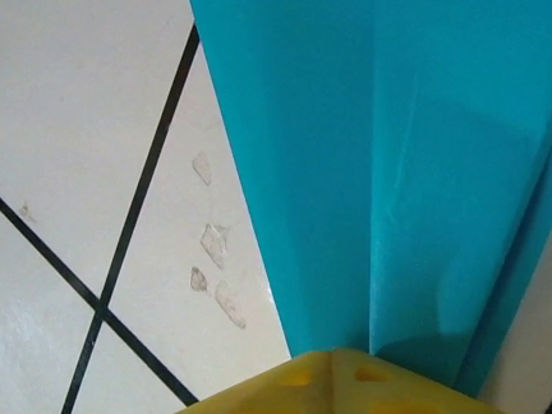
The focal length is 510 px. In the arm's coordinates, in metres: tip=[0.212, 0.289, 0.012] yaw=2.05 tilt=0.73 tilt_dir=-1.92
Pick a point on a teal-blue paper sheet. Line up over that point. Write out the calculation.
Teal-blue paper sheet: pixel (418, 44)
Where the gripper would land: (334, 377)
Error right in the picture ≈ 0.020 m
Error up in the picture ≈ 0.058 m
Picture right, in the arm's axes = (cos(yaw), sin(yaw)) = (cos(2.05), sin(2.05)) = (-0.461, 0.887)
Picture up, in the arm's axes = (-sin(yaw), cos(yaw)) = (-0.887, -0.461)
Move = error right · picture right + error up · picture up = 0.020 · (-0.461, 0.887) + 0.058 · (-0.887, -0.461) = (-0.061, -0.009) m
Goal = tip + move = (0.212, 0.289) + (-0.061, -0.009) = (0.151, 0.280) m
Distance to move = √((-0.061)² + (-0.009)²) = 0.062 m
Already lined up (within 0.02 m)? 0.062 ≥ 0.02, so no
